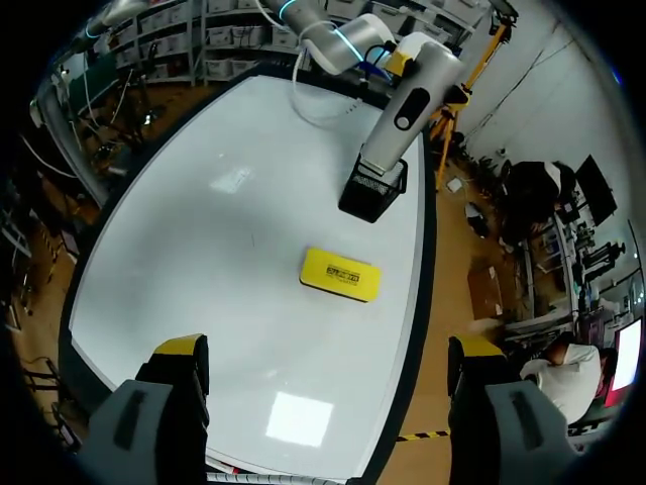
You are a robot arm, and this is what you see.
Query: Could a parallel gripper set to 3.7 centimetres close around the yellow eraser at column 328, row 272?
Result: No.
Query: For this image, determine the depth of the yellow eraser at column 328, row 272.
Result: Roughly 0.283 metres from the viewpoint.
